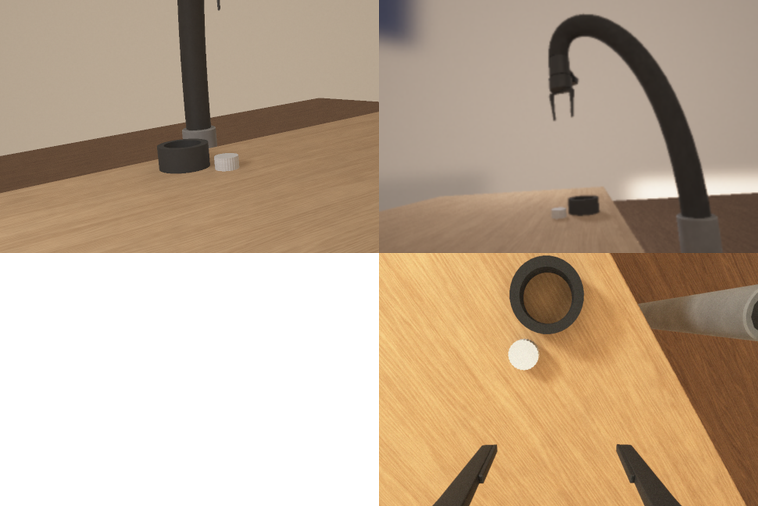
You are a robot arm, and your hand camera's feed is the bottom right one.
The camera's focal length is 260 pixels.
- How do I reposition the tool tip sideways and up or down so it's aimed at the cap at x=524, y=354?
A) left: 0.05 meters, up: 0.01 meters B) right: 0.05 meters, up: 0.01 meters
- A
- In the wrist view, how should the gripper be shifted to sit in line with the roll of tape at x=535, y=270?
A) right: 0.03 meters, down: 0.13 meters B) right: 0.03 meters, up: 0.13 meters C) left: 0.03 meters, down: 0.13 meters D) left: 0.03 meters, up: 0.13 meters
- D
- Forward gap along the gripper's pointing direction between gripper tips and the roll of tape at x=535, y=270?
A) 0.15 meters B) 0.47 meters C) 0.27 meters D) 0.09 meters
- C
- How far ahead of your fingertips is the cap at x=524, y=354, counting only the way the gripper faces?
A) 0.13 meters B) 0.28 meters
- B
